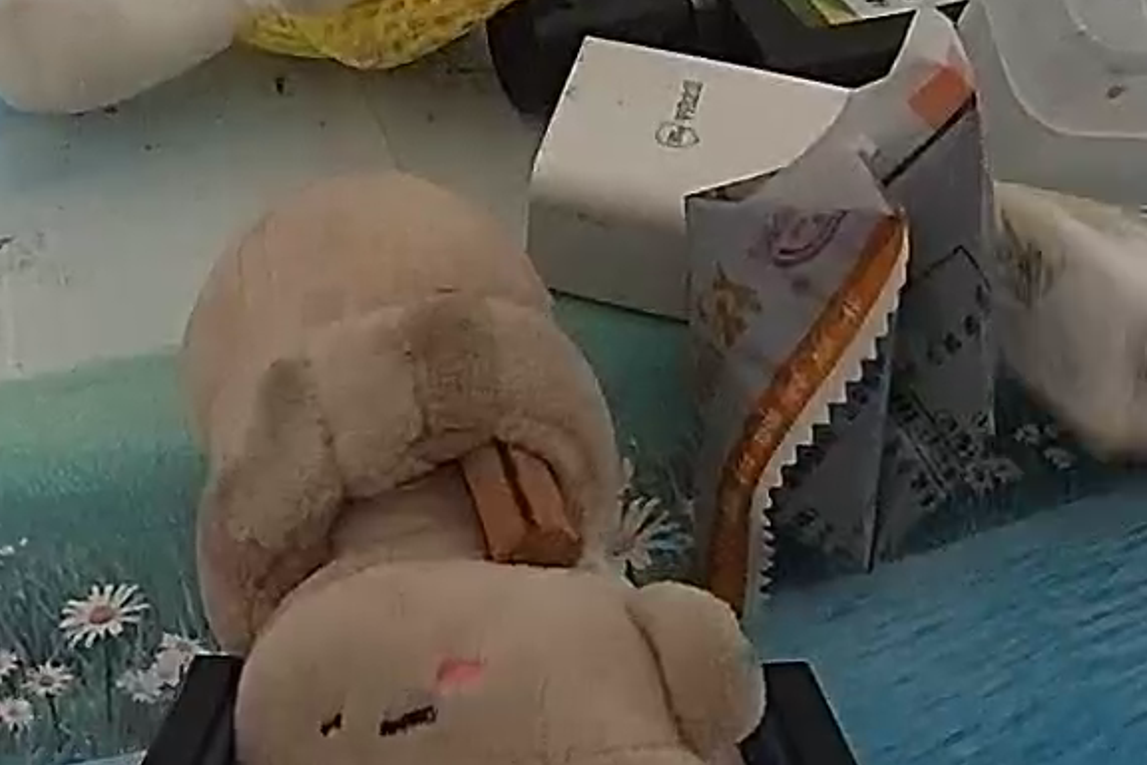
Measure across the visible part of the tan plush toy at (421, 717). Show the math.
Real span ≈ 4.4 cm
Opposite edges: (238, 737), (757, 681)
Span in the image = sqrt((757 - 238)^2 + (737 - 681)^2) = 522 px
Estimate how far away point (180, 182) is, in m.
0.198
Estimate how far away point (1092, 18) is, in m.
0.142
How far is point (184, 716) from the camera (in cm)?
10.1
